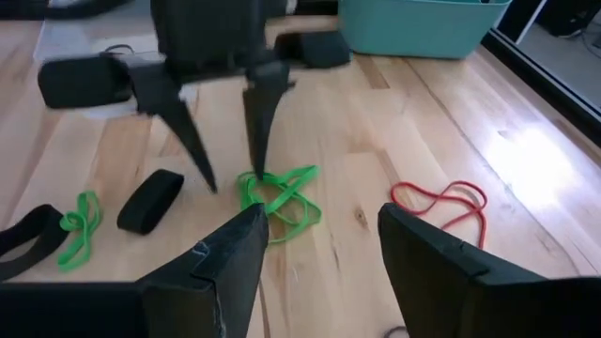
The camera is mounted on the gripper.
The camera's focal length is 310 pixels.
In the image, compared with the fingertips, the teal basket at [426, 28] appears higher.
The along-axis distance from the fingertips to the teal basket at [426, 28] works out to 30.8 cm.
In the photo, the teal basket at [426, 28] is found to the right of the gripper.
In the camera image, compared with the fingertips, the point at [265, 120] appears higher.
